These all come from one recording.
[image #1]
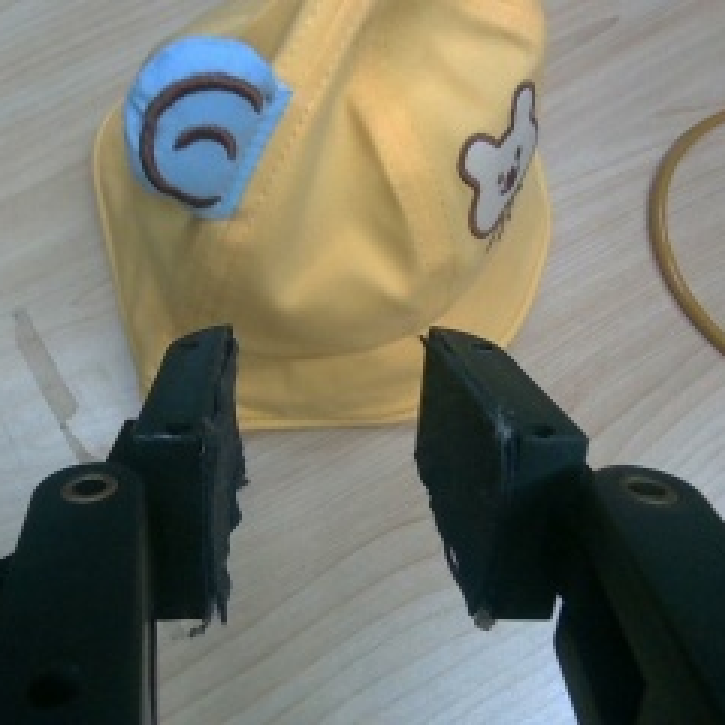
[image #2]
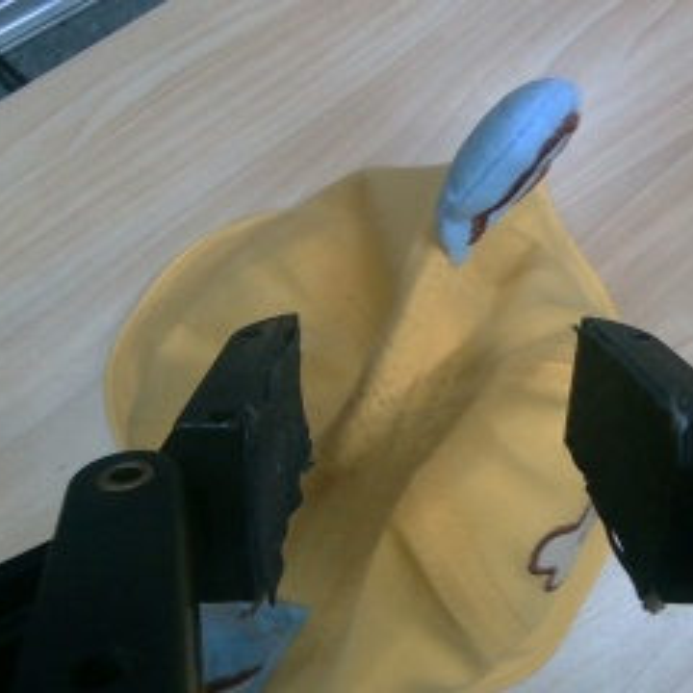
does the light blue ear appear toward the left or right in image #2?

right

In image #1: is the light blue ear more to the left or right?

left

